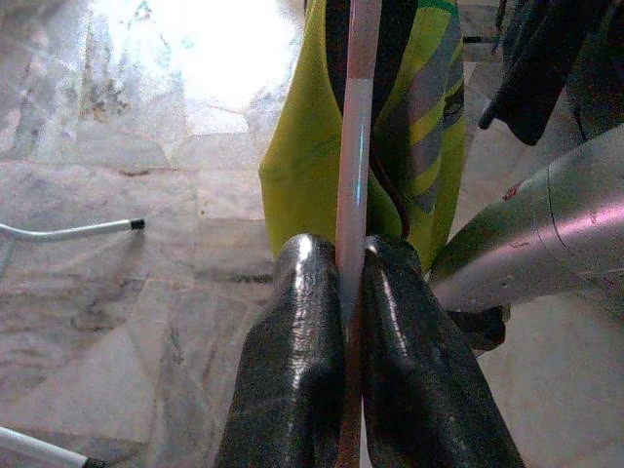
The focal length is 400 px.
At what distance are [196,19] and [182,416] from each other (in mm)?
1192

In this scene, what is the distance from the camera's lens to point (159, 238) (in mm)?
880

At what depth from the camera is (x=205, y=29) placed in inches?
49.50

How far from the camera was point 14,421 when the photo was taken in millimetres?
706

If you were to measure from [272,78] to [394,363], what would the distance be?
1167mm

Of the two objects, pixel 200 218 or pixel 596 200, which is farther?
pixel 200 218

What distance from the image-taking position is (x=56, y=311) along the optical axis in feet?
2.649

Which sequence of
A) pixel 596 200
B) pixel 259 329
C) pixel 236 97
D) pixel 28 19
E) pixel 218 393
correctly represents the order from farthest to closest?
1. pixel 28 19
2. pixel 236 97
3. pixel 218 393
4. pixel 596 200
5. pixel 259 329

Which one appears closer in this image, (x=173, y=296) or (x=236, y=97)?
(x=173, y=296)

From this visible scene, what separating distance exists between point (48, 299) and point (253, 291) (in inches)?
17.06

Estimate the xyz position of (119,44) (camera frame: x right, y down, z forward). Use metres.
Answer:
(-0.624, -0.597, 1.241)

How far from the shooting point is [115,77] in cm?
115.9

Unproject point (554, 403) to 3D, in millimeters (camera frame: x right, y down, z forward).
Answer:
(420, 301, 693)

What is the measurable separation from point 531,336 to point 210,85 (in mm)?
1016

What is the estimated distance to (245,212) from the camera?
90.5cm

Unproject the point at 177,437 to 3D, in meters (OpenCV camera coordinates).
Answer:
(-0.243, 0.360, 0.690)

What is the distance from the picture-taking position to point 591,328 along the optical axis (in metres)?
0.767

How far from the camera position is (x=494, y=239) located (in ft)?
1.028

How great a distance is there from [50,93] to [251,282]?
0.871 metres

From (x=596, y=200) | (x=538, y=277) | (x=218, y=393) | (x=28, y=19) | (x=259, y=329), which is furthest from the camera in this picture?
(x=28, y=19)

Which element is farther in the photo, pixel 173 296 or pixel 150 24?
pixel 150 24

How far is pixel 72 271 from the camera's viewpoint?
0.849 m

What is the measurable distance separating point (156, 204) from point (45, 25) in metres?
0.903
